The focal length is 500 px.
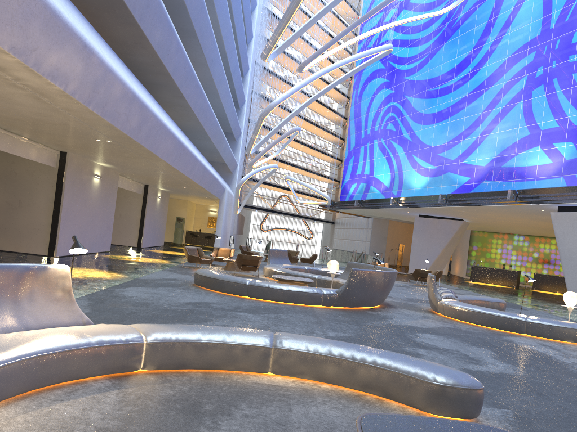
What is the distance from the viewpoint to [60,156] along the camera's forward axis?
16146 millimetres

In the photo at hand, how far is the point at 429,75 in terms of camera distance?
104 ft

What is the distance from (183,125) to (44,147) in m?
11.9

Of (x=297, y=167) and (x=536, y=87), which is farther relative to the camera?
(x=297, y=167)

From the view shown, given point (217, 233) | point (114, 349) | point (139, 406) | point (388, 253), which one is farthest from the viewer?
point (388, 253)

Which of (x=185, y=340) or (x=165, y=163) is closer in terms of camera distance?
(x=185, y=340)

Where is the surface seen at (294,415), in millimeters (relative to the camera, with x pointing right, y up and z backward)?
(57, -1596, -4362)

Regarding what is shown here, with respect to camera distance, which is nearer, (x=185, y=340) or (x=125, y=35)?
(x=185, y=340)

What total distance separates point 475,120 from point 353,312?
19611 mm

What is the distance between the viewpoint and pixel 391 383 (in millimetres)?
4964

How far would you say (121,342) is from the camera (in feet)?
15.7

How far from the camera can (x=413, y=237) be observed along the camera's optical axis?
34.5m

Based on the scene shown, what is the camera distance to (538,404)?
5.61 metres

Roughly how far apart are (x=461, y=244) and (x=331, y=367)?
1493 inches

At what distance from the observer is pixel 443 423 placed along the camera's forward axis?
11.3 ft

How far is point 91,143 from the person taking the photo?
45.0ft

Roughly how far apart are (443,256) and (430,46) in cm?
1369

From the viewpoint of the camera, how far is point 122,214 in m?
27.0

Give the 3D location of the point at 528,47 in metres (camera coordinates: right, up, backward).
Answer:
(11.56, 8.96, -24.08)

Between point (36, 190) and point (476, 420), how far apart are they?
15.4 meters

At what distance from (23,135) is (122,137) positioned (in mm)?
3705

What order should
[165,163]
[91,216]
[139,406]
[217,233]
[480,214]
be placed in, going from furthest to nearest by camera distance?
[217,233], [480,214], [91,216], [165,163], [139,406]

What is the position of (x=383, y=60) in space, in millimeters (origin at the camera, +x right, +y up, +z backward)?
(7211, 13129, -37930)
